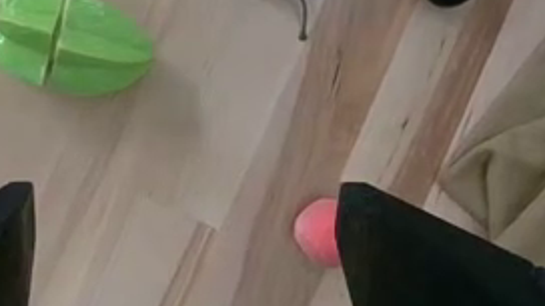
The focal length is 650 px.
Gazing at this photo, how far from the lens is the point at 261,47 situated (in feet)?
1.086

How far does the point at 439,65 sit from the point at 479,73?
0.068 feet

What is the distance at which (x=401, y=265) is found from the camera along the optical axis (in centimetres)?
9.3

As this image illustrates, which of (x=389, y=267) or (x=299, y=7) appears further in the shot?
(x=299, y=7)

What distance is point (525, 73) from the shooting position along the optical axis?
35.7cm

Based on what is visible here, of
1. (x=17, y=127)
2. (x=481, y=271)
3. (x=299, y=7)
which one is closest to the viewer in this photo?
(x=481, y=271)

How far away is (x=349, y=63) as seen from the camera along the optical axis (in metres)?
0.340

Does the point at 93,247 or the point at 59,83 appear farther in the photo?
the point at 93,247

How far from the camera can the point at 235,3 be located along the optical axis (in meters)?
0.328

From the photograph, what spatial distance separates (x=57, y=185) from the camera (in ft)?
1.030

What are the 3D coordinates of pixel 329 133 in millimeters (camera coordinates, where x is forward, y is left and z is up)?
(339, -27, 11)

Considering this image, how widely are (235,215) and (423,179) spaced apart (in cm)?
9.6

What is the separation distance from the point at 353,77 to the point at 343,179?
5.2 cm

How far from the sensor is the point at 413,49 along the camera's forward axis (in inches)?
13.60

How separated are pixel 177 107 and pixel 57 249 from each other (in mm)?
94

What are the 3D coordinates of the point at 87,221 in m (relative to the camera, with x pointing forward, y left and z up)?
(0.317, 0.093, -0.035)

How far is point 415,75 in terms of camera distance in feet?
1.136

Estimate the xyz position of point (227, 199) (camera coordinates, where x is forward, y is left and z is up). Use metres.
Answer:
(0.331, 0.024, -0.023)

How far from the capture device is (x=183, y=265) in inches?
12.89

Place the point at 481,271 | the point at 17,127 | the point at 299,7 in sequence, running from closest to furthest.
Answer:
the point at 481,271
the point at 17,127
the point at 299,7

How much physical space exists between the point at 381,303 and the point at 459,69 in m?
0.271

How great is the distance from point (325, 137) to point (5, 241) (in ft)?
0.870
